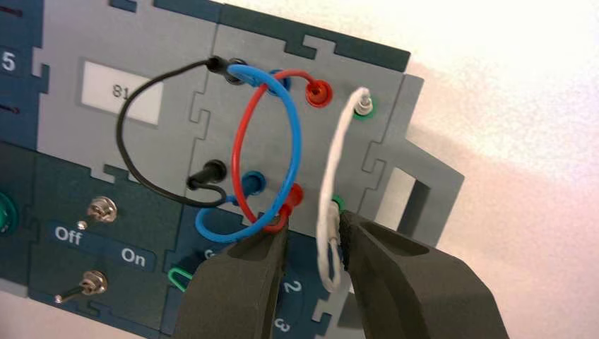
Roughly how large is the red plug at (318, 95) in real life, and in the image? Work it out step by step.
Physical size: about 1.4 cm
Endpoints: (318, 80), (318, 107)
Size in pixels = 107 - 80 = 27 px
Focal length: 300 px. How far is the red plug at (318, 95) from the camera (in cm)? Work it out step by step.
Distance from the camera = focal length * physical size / size in pixels = 300 * 1.4 / 27 = 15.6 cm
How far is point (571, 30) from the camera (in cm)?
20.8
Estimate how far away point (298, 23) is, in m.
0.153
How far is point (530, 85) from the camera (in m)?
0.218
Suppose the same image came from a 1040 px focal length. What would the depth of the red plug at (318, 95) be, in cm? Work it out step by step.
Distance from the camera = focal length * physical size / size in pixels = 1040 * 1.4 / 27 = 53.9 cm
